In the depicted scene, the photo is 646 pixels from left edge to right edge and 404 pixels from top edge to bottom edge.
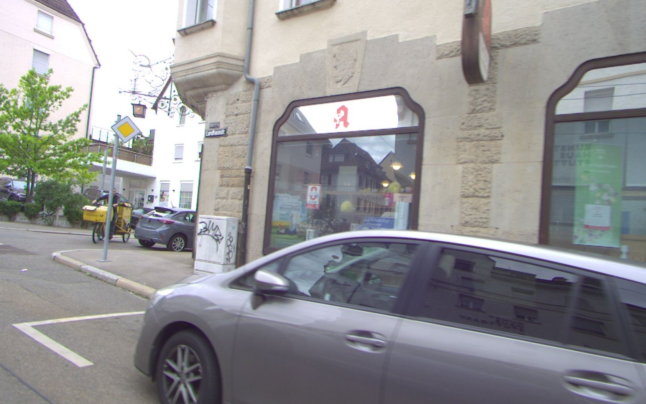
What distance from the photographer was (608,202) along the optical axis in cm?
458

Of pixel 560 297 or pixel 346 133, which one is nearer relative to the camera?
pixel 560 297

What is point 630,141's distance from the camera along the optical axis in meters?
4.66

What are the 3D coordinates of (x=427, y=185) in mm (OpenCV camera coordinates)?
(1557, -242, 5584)

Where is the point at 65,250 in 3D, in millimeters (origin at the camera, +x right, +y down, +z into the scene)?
(-6463, 1179, 9712)

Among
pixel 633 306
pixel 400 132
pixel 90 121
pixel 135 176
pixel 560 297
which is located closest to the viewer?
pixel 633 306

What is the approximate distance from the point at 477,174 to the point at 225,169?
4.99 m

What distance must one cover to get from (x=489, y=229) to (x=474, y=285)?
2.49 m

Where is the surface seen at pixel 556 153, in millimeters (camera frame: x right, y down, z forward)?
(3177, -632, 5069)

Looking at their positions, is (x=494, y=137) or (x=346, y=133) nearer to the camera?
(x=494, y=137)

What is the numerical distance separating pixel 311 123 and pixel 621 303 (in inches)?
229

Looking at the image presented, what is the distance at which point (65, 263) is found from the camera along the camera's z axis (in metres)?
7.69

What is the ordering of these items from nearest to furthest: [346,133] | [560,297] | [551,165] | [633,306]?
[633,306], [560,297], [551,165], [346,133]

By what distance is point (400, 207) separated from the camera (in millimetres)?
5836

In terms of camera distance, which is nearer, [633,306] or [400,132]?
[633,306]

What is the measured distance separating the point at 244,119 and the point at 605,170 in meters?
6.12

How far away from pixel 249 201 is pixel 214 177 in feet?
4.12

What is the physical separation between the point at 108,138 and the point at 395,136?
36.3m

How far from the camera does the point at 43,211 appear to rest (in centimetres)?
1906

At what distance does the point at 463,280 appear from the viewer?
2.70 m

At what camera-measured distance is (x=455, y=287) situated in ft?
9.64

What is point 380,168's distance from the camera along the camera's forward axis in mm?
11294

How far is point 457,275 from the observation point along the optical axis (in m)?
3.14
